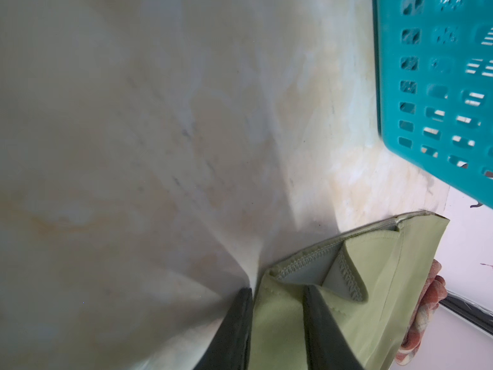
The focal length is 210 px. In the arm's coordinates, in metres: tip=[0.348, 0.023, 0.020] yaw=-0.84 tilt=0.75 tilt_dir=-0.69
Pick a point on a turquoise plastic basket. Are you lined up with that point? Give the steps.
Turquoise plastic basket: pixel (480, 96)
Spot straight below the gripper: (269, 298)
Gap right in the picture ≈ 0.076 m
Gap up in the picture ≈ 0.079 m
Picture right, in the arm's axes = (cos(yaw), sin(yaw)) = (cos(-0.84), sin(-0.84)) = (0.667, -0.745)
Picture up, in the arm's axes = (-sin(yaw), cos(yaw)) = (0.745, 0.667)
Move = gap right × picture right + gap up × picture up = 0.076 × (0.667, -0.745) + 0.079 × (0.745, 0.667) = (0.110, -0.004) m
Target = tip + move = (0.348, 0.023) + (0.110, -0.004) = (0.458, 0.019) m
Length of the move = √(0.110² + (-0.004)²) = 0.110 m
Lined up (within 0.02 m)? 0.110 ≥ 0.02, so no
